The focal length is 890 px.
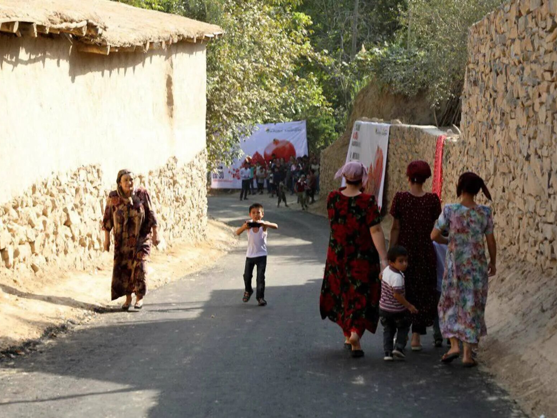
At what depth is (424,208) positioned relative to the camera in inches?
325

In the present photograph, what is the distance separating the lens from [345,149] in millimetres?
35202

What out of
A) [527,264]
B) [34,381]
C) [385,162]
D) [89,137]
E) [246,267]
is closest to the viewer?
[34,381]

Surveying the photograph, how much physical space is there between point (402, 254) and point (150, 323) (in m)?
3.49

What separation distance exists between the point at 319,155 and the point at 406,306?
3691 cm

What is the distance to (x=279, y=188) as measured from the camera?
123ft

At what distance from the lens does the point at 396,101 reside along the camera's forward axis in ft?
113

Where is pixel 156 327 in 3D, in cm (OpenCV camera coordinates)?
(-135, 131, 981)

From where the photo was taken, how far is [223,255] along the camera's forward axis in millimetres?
20447

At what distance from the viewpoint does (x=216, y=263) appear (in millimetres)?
18322

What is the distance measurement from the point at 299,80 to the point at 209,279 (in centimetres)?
1839

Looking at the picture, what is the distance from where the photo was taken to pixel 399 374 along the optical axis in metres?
7.37

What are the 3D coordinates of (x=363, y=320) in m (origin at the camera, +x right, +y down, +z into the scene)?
(0.77, 1.01, 8.08)

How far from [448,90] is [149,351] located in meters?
21.4

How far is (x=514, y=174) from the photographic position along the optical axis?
1076 cm

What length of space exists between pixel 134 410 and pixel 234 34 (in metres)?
21.1

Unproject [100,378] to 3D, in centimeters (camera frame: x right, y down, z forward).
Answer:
(-145, 138, 724)

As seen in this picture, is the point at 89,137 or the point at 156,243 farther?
the point at 89,137

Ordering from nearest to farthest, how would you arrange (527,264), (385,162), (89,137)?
(527,264)
(89,137)
(385,162)

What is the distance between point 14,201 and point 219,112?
1539cm

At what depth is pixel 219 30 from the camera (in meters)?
21.7

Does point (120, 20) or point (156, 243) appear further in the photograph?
point (120, 20)

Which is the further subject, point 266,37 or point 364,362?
point 266,37
